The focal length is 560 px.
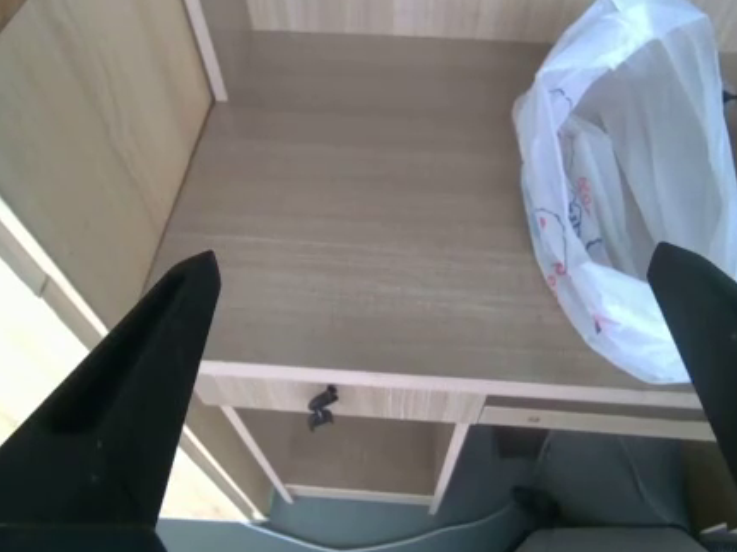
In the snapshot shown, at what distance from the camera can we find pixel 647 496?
1.080 meters

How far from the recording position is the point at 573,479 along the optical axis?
3.624ft

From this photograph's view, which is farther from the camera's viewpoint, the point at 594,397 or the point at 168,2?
the point at 168,2

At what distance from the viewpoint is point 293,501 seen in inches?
42.27

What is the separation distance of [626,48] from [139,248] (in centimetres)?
51.5

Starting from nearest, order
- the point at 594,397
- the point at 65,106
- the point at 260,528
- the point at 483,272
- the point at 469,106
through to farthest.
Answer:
the point at 65,106
the point at 594,397
the point at 483,272
the point at 469,106
the point at 260,528

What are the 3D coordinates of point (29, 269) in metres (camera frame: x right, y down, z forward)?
(-0.222, -0.004, 0.380)

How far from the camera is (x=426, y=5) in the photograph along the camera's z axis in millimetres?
708

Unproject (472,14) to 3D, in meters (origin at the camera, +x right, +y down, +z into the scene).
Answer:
(0.127, -0.320, 0.711)

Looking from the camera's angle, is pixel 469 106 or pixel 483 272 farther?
pixel 469 106

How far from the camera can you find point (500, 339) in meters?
0.491

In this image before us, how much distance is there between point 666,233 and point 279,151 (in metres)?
0.393

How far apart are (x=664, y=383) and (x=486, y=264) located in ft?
0.591

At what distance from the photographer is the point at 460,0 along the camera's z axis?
2.291 feet

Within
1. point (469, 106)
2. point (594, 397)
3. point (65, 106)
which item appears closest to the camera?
point (65, 106)

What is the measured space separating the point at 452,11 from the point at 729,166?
38.8 centimetres

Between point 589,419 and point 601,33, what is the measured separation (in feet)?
1.248

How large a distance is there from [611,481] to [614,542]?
11.3 centimetres

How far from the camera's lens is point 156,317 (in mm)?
104

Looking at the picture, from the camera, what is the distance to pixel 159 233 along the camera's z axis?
0.551m

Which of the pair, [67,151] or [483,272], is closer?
[67,151]

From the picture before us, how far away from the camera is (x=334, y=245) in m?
0.552

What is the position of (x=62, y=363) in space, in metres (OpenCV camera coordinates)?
(-0.254, 0.073, 0.477)
